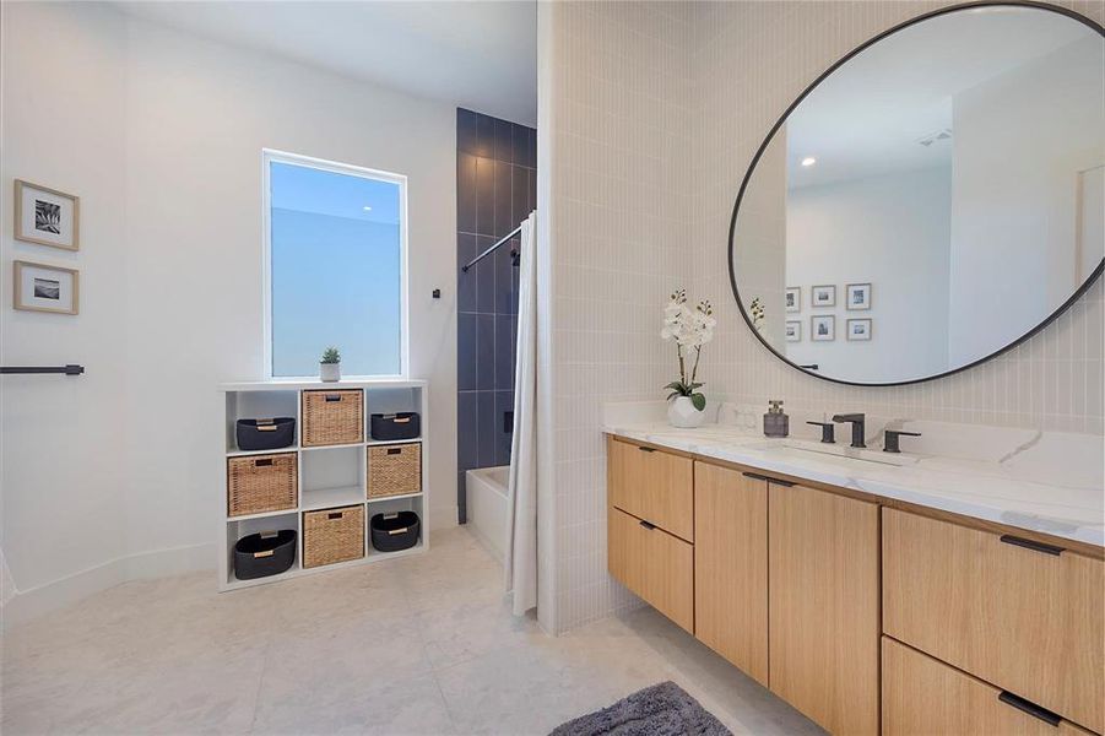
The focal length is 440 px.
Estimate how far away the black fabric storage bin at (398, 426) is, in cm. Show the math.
Edge pixels: (369, 428), (421, 425)
Real span ≈ 30.5 cm
Span in pixels = √((421 - 369)² + (428 - 425)²) = 52 px
Distance = focal length × real span / span in pixels = 440 × 30.5 / 52 = 258.1 cm
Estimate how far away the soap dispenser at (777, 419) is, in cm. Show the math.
Edge pixels: (776, 399), (776, 438)
Real span ≈ 14.0 cm
Span in pixels = 438 - 399 = 39 px
Distance = focal length × real span / span in pixels = 440 × 14.0 / 39 = 157.9 cm
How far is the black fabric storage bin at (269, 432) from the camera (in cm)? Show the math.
Edge pixels: (235, 435), (295, 433)
Real span ≈ 31.7 cm
Span in pixels = √((295 - 235)² + (435 - 433)²) = 60 px
Distance = focal length × real span / span in pixels = 440 × 31.7 / 60 = 232.5 cm
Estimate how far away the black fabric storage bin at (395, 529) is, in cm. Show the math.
Edge pixels: (369, 531), (421, 531)
Real span ≈ 30.8 cm
Span in pixels = 421 - 369 = 52 px
Distance = focal length × real span / span in pixels = 440 × 30.8 / 52 = 260.6 cm
